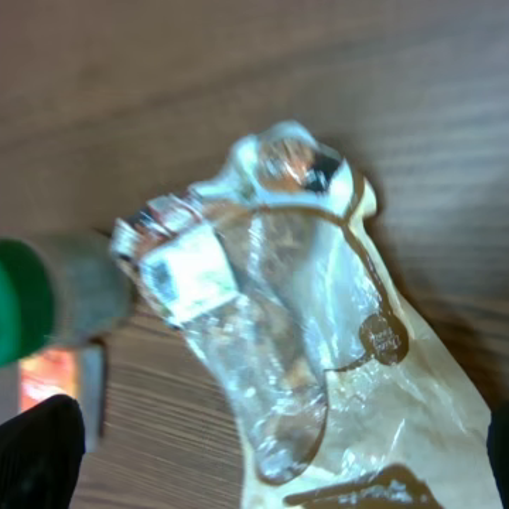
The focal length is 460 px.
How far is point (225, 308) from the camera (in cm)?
22.5
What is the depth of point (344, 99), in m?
0.224
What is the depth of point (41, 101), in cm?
30.6
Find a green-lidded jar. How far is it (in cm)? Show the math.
Position in the image: (30, 291)
Edge pixels: (22, 237), (38, 348)
Span in the image = √((38 - 22)² + (348 - 237)²) = 112 px
Real span ≈ 5.8 cm
Depth = focal length · real span / span in the image = 460 · 5.8 / 112 = 23.8 cm
